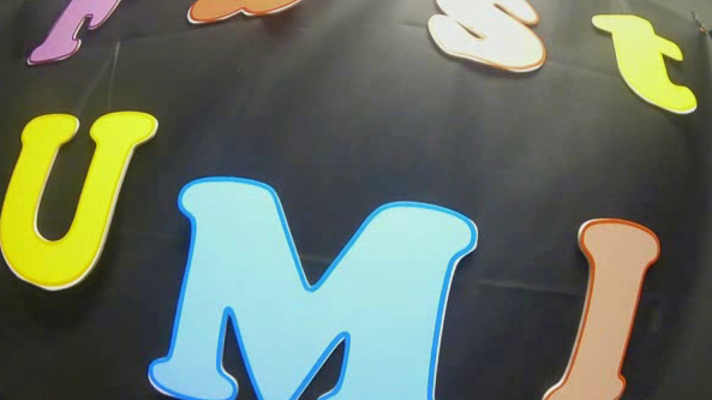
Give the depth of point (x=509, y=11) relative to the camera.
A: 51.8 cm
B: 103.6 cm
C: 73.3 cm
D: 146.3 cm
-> A
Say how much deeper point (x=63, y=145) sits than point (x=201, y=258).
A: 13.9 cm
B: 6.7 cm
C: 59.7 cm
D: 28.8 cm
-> B
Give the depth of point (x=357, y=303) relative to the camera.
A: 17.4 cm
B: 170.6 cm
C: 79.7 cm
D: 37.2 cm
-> D
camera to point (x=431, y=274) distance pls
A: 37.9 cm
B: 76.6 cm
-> A
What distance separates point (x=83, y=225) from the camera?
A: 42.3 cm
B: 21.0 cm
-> A
